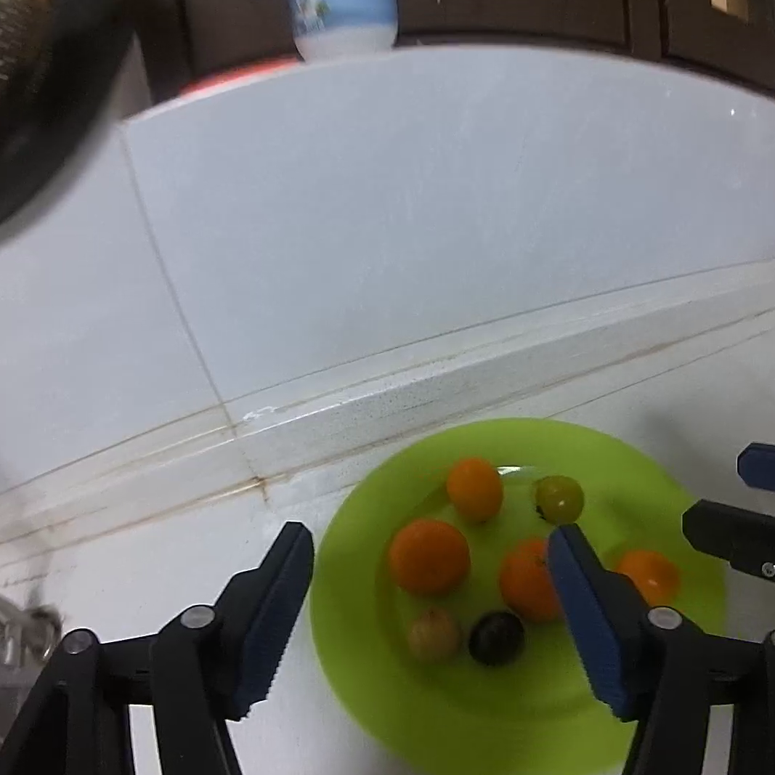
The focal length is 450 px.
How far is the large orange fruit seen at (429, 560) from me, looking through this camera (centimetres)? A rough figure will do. I'd estimate 20 cm.
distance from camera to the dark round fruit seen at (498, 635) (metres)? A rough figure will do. Depth: 0.18 m.
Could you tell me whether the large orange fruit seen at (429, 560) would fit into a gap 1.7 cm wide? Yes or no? No.
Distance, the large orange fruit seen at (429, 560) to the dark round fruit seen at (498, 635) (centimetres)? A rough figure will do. I get 5 cm.
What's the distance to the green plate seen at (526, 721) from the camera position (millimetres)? Roughly 162 mm.
